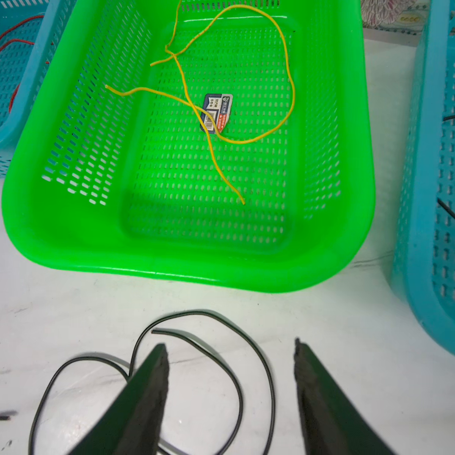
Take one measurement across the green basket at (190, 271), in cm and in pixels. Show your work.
Physical span ≈ 25.8 cm
Edge pixels: (17, 146), (371, 146)
Span in the image = 371 - 17 = 354 px
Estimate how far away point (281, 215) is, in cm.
25.5
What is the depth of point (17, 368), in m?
0.245
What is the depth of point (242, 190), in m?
0.268
